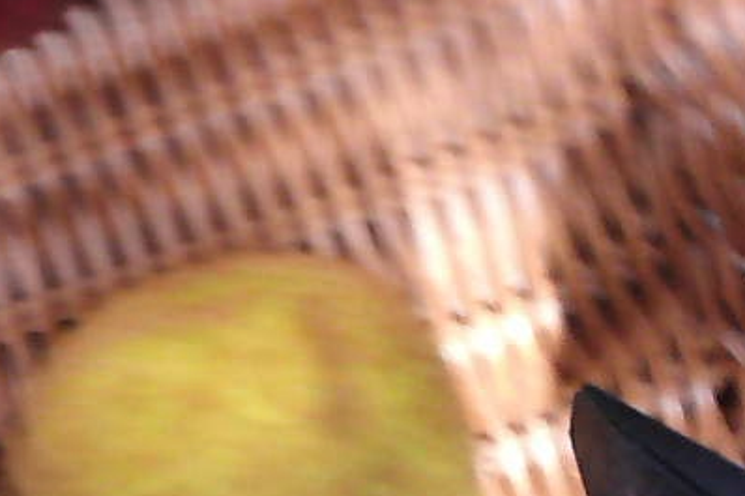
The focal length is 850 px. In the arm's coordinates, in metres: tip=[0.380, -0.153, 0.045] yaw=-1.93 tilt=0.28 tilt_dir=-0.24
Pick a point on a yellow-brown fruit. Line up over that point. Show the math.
Yellow-brown fruit: pixel (257, 463)
Going straight down, the gripper lands at: (268, 414)
Offset right in the image ~ 0.001 m
Offset up in the image ~ 0.007 m, after correcting for the viewing angle (in raw pixels, the point is below the landing spot)
Image right, in the arm's axes = (cos(yaw), sin(yaw)) = (cos(-1.93), sin(-1.93)) = (-0.352, -0.936)
Image up, in the arm's axes = (-sin(yaw), cos(yaw)) = (0.936, -0.352)
Move = offset right * image right + offset up * image up = 0.001 * (-0.352, -0.936) + 0.007 * (0.936, -0.352) = (0.006, -0.003) m
New position = tip + move = (0.380, -0.153) + (0.006, -0.003) = (0.386, -0.156) m
Distance to move = sqrt(0.006**2 + (-0.003)**2) = 0.007 m
Lined up already (within 0.02 m)? 0.007 < 0.02, so yes
